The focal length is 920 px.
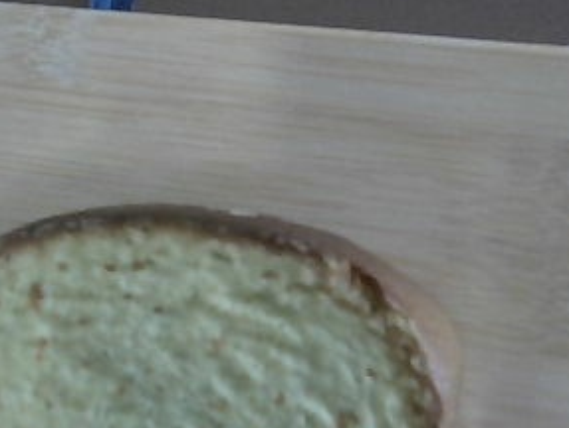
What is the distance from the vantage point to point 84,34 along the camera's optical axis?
189 millimetres

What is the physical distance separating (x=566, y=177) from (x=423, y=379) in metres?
0.05

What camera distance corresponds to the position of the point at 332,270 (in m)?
0.16

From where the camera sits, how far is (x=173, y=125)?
184 mm

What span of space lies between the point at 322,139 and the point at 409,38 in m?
0.03

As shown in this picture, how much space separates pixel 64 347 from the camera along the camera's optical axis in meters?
0.17

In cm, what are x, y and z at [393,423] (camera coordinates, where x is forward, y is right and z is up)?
(15.3, 1.8, -3.5)

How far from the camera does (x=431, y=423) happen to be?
0.498 feet

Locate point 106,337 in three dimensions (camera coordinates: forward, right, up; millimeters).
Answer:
(165, -32, -22)

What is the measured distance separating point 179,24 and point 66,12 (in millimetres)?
25

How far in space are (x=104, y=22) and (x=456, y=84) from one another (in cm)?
7.3

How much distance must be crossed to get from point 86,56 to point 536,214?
0.10 meters

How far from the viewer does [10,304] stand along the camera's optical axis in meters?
0.17

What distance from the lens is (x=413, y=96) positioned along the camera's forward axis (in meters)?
0.17

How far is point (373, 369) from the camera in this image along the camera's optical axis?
15.4 centimetres

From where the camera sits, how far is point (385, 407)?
153 millimetres

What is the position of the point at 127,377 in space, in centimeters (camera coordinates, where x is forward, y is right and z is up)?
(16.4, -2.8, -2.9)

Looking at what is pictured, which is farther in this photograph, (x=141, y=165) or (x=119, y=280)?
(x=141, y=165)

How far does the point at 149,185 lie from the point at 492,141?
6.8 cm

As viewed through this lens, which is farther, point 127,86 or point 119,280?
point 127,86
